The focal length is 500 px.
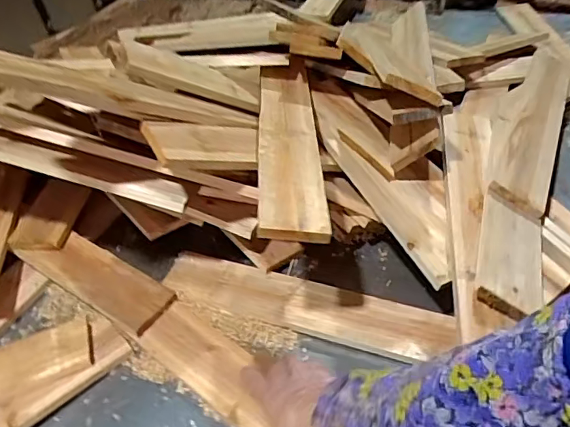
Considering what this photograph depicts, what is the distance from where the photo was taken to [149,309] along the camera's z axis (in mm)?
714

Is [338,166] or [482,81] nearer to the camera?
[338,166]

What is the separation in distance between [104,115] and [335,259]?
391 millimetres

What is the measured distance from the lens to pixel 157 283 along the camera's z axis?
2.469ft

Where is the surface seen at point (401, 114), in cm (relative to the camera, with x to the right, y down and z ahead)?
(15.3, -13.0, 65.8)

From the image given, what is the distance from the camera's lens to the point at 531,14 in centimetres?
124.6

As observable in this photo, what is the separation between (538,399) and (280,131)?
493 mm

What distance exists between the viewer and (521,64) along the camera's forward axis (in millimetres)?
1062

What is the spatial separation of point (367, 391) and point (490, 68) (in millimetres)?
828

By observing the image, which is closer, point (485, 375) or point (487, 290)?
point (485, 375)

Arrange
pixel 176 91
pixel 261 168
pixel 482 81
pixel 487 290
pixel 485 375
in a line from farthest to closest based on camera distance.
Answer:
pixel 482 81, pixel 176 91, pixel 261 168, pixel 487 290, pixel 485 375

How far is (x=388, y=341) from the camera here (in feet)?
2.152

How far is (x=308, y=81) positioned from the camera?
85.2cm

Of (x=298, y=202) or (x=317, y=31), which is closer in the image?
(x=298, y=202)

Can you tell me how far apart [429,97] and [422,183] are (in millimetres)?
141

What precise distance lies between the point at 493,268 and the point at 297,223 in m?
0.244

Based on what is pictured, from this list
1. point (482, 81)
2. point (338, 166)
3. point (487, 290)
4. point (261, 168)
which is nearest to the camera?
point (487, 290)

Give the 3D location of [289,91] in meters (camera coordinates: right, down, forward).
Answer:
(0.009, -0.212, 0.873)

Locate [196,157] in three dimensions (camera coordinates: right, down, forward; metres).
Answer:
(-0.109, -0.070, 0.627)

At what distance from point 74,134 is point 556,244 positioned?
66.5cm

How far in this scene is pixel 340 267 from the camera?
0.772 meters

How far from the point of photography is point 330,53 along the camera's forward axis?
799 millimetres

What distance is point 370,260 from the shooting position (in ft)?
2.566
